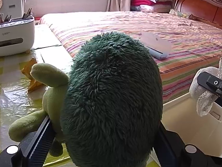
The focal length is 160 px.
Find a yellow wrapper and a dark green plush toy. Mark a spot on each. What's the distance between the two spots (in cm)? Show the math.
Yellow wrapper: at (34, 85), depth ≈ 34.7 cm
Dark green plush toy: at (111, 105), depth ≈ 8.0 cm
Difference across the image ≈ 15.8 cm
Depth difference = 34.7 − 8.0 = 26.7 cm
Total distance = √(difference across the image² + depth difference²) = √(15.8² + 26.7²) = 31.0 cm
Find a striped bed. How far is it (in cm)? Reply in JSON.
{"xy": [177, 42], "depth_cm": 72.1}
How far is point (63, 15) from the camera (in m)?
1.34
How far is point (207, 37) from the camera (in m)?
1.00
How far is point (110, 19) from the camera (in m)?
1.15
